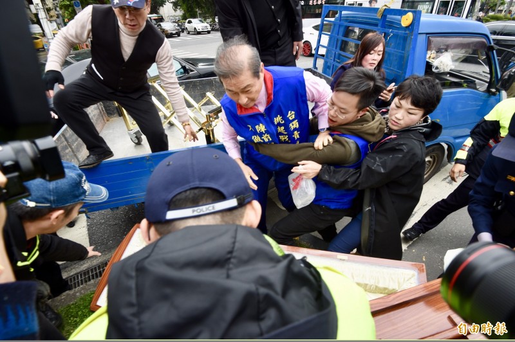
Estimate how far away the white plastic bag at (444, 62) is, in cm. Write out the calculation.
Opposite edges: (432, 65), (453, 65)
True size ≈ 24.2 cm
Size in the image = 453 - 432 = 21 px
Focal length ≈ 280 px
Distance from the camera = focal length * true size / size in the image = 280 * 24.2 / 21 = 322.7 cm
